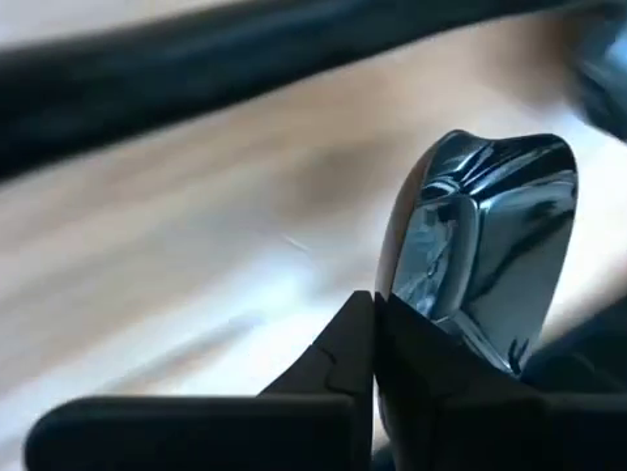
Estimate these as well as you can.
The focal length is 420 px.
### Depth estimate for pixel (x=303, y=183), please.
Roughly 134 mm.

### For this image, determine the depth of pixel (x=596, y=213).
Roughly 211 mm.

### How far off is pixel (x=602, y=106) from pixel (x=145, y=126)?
Roughly 167 mm.

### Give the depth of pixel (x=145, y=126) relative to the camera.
Roughly 106 mm.

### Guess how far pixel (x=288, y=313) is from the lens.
Roughly 156 mm.

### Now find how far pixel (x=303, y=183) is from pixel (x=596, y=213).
Roughly 168 mm.

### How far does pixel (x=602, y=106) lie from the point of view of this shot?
Roughly 161 mm.

